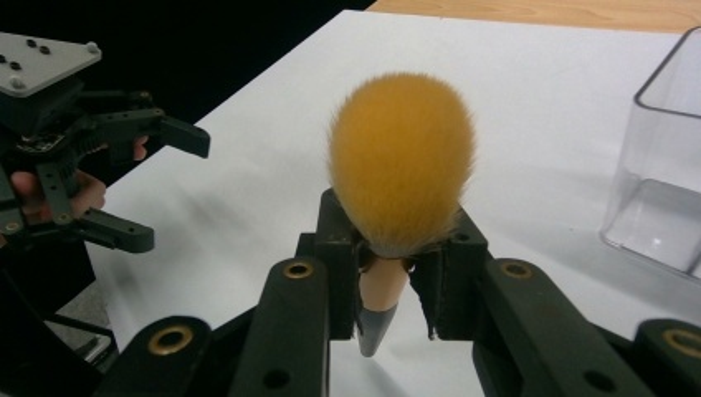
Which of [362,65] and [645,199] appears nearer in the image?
[645,199]

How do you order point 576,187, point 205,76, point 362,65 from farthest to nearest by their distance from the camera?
point 205,76, point 362,65, point 576,187

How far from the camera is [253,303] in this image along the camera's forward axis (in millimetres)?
276

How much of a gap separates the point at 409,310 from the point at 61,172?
24.3 cm

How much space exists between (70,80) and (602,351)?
29.0 centimetres

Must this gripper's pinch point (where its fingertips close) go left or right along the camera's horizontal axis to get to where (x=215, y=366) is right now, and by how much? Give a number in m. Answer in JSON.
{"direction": "left", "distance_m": 0.031}

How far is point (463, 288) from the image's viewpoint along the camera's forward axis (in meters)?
0.08

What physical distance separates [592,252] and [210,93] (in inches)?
39.18

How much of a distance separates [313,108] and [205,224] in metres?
0.18

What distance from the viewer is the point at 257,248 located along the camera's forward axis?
1.025 feet

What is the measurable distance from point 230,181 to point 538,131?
301 mm

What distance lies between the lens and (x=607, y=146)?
0.841 feet

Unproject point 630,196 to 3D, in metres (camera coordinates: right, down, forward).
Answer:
(0.140, -0.001, 0.177)

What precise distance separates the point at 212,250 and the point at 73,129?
0.473 feet

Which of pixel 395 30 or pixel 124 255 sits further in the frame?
pixel 395 30

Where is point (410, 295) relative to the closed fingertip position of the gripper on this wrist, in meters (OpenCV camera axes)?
(0.031, 0.057, 0.124)

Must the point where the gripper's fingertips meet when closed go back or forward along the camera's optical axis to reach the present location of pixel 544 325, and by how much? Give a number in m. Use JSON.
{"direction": "back", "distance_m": 0.057}

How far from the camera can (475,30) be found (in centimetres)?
41.3

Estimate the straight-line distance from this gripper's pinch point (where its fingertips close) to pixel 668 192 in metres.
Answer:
0.14

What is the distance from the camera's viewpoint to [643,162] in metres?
0.16

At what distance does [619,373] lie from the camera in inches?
1.82

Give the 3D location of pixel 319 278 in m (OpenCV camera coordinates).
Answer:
(-0.006, 0.015, 0.069)

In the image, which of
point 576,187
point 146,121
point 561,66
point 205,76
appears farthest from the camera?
point 205,76

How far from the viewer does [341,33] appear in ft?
1.74

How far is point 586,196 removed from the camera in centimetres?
23.8

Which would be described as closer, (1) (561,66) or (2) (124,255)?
(1) (561,66)

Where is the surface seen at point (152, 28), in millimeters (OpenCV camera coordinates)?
(-468, -402, 849)
